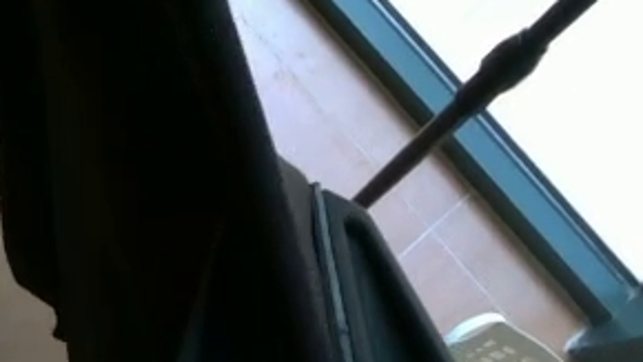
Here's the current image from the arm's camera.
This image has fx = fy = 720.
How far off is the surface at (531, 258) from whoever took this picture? It's roughly 1.51 m from the lens.
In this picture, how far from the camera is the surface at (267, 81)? 1.47 m or so.
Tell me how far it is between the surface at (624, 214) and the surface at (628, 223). About 0.02 m.
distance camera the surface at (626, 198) It's 1.47 m away.
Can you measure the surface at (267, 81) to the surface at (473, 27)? roughly 0.44 m
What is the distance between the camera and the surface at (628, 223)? About 1.50 m.
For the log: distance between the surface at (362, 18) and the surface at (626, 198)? About 0.63 m.
